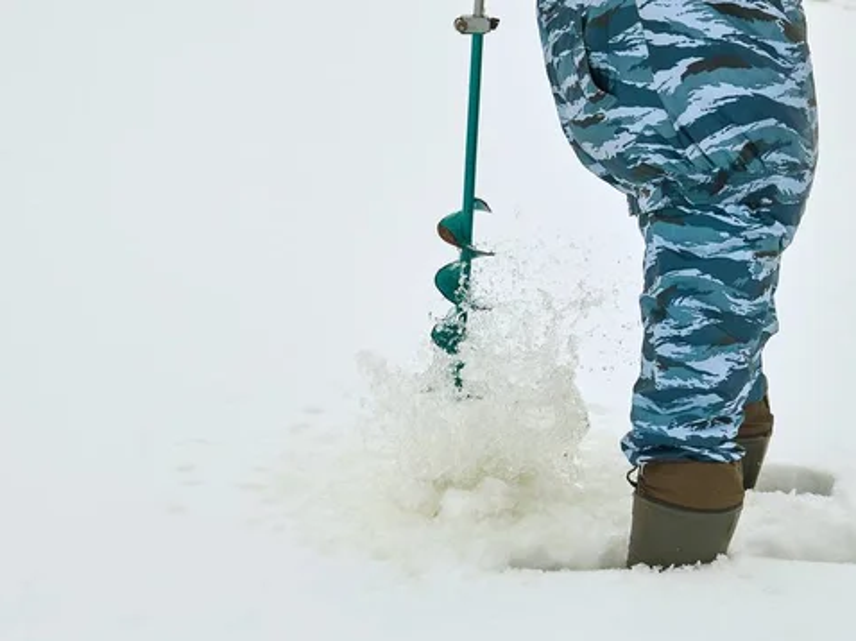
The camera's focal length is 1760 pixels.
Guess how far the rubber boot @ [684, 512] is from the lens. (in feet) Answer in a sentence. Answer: The rubber boot @ [684, 512] sits about 7.0 feet away.
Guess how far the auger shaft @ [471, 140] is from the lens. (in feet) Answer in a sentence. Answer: The auger shaft @ [471, 140] sits about 7.7 feet away.
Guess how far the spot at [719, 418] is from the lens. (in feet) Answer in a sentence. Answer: The spot at [719, 418] sits about 6.9 feet away.
